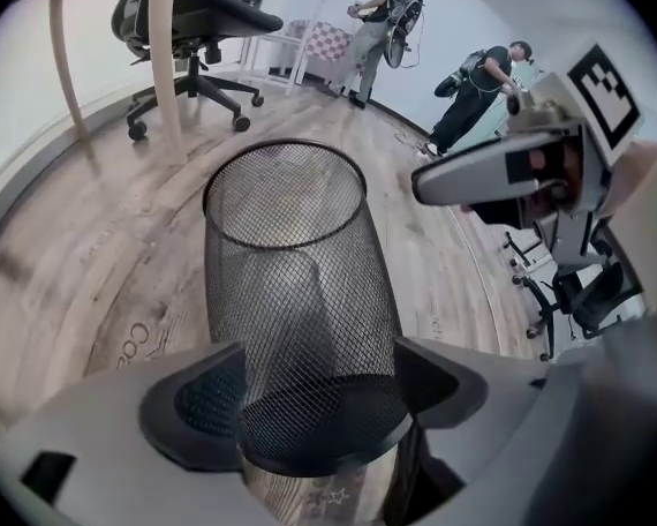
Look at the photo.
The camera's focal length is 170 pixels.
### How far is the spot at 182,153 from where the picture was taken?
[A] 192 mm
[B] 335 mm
[B] 335 mm

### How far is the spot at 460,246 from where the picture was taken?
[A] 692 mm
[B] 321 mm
[A] 692 mm

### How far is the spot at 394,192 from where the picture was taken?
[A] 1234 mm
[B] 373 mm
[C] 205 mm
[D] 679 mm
[D] 679 mm

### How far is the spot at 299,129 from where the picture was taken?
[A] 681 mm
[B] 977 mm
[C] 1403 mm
[A] 681 mm

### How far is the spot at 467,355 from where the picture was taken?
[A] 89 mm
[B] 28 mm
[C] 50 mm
[C] 50 mm

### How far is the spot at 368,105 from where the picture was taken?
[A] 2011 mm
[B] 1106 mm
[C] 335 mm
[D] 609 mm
[A] 2011 mm

